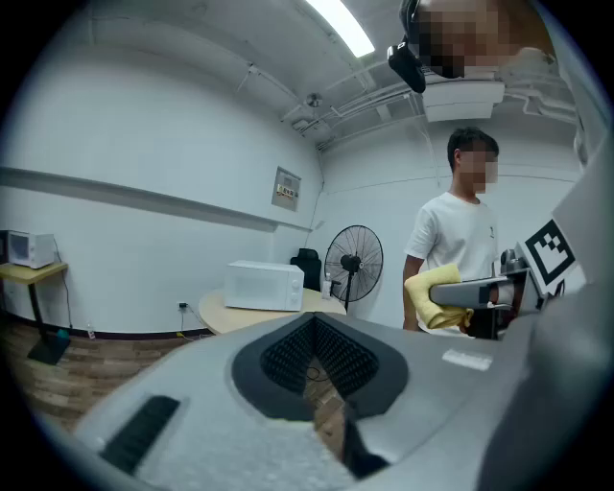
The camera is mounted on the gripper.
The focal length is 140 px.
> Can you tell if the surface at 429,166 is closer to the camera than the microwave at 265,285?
nope
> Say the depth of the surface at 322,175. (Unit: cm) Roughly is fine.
245 cm
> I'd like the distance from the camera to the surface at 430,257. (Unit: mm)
563 mm
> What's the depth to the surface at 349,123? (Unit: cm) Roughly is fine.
196 cm
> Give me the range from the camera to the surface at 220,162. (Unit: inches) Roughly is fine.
50 in
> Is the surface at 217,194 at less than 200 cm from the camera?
yep
